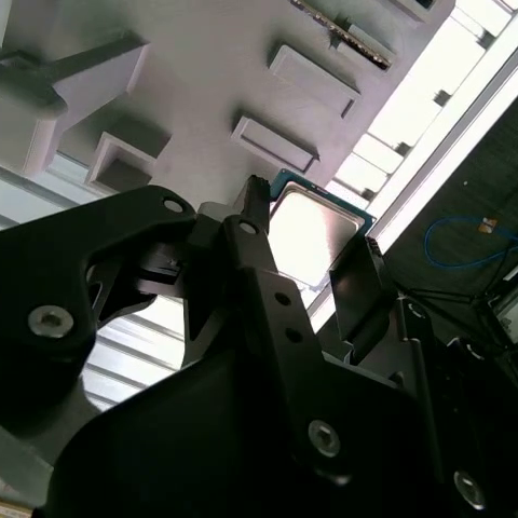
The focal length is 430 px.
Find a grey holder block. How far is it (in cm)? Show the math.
Location: (253, 135)
Edge pixels: (237, 126), (309, 169)
Size in pixels = sqrt((309 - 237)^2 + (169 - 126)^2) = 84 px
Physical size ≈ 5.5 cm
Distance from the camera = focal length * physical size / size in pixels = 430 * 5.5 / 84 = 28.2 cm
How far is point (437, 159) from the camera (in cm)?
29.7
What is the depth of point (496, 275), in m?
1.372
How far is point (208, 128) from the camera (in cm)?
27.9
